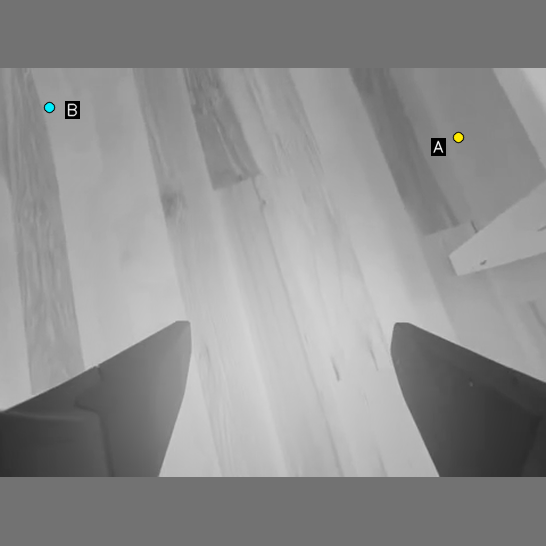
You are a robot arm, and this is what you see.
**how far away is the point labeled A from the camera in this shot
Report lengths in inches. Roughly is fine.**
11

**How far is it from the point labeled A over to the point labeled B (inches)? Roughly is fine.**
14

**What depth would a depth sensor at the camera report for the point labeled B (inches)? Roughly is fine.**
13

